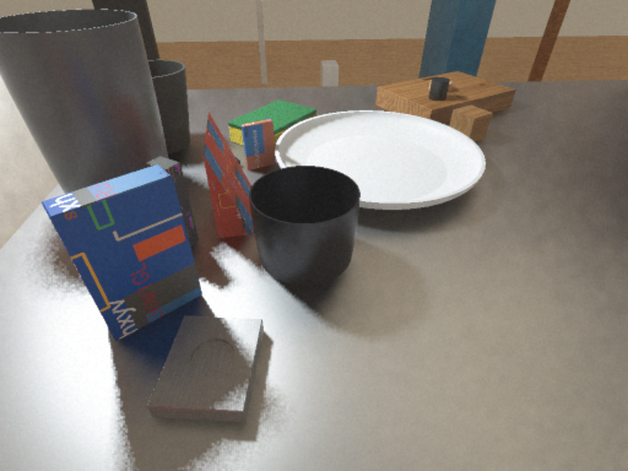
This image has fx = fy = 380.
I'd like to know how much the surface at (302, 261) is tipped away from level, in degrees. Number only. 87
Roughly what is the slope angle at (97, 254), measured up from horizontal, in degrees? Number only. 90
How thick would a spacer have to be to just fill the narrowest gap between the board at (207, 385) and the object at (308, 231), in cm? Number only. 4.9
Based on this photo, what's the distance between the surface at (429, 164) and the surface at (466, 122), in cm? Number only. 10.4
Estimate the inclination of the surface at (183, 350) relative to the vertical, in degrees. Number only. 90
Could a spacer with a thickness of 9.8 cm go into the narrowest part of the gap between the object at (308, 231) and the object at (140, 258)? No.
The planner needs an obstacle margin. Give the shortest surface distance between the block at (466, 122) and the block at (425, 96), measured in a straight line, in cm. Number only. 2.8
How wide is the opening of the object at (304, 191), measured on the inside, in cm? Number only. 8.8
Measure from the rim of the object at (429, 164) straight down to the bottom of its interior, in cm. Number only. 2.3
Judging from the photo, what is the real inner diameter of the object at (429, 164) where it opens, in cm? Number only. 24.3
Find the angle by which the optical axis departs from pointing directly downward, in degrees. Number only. 52
